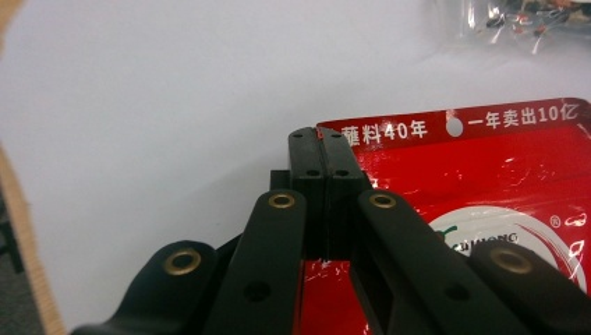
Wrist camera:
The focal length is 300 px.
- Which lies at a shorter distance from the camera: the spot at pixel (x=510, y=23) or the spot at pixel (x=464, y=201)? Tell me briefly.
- The spot at pixel (x=464, y=201) is the nearer one.
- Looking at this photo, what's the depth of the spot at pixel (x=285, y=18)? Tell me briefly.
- Looks like 19.4 centimetres.
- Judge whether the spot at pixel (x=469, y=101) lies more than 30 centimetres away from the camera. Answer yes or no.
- no
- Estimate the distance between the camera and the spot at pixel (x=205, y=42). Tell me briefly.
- Looks like 18.5 centimetres.
